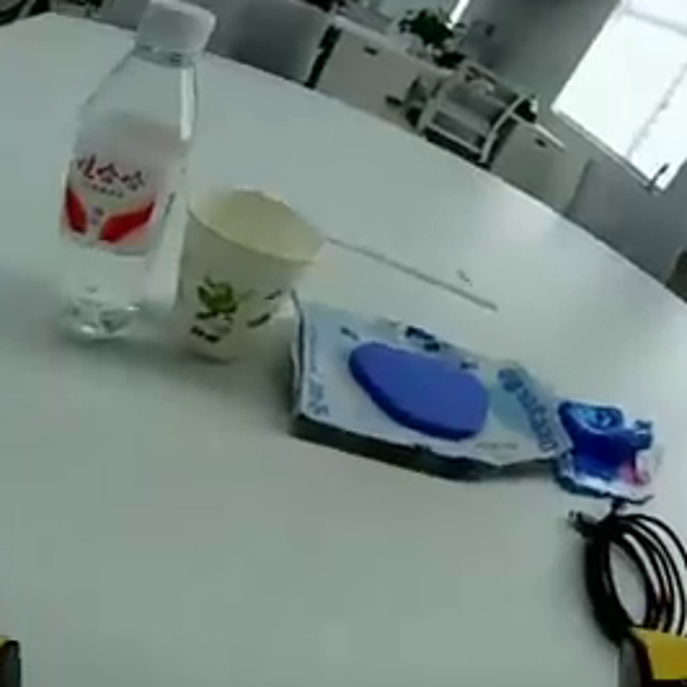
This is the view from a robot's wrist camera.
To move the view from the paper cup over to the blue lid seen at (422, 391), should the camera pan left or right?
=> Right
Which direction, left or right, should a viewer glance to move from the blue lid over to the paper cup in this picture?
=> Left
